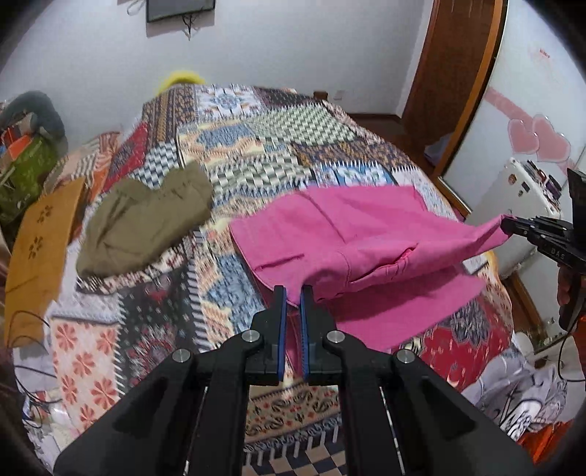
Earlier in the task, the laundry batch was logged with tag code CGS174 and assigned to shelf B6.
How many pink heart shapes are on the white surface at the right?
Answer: Two hearts
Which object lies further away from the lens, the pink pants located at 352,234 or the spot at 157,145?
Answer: the spot at 157,145
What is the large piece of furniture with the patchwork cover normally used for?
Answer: It is normally used for sleeping or resting on.
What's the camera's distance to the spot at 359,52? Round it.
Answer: 134 cm
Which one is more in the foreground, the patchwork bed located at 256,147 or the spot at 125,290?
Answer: the spot at 125,290
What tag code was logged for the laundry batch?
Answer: The laundry batch was logged with tag code CGS174.
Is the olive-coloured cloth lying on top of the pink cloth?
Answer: No, it is separate.
